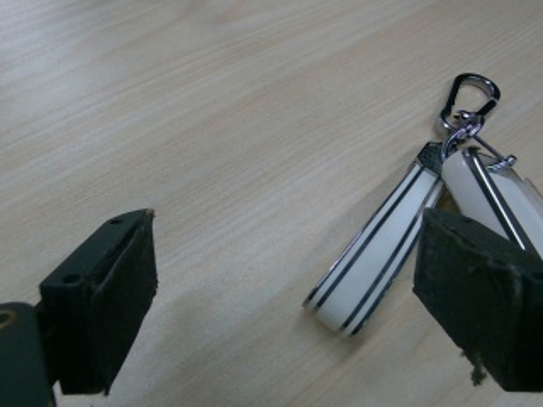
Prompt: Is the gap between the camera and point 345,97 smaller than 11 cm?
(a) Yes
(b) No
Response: b

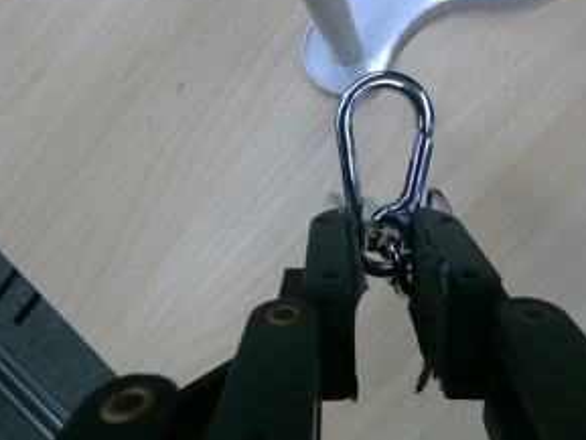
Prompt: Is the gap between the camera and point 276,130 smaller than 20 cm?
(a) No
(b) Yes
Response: a

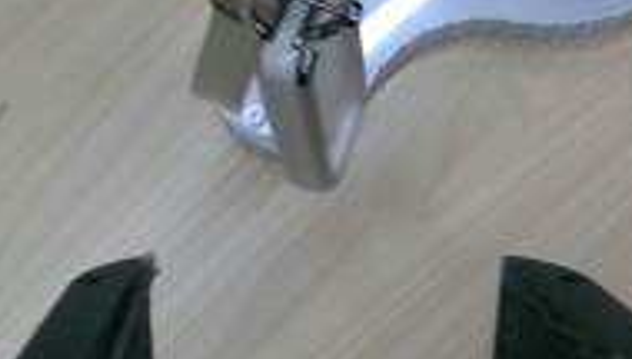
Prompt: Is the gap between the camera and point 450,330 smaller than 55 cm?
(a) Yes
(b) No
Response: a

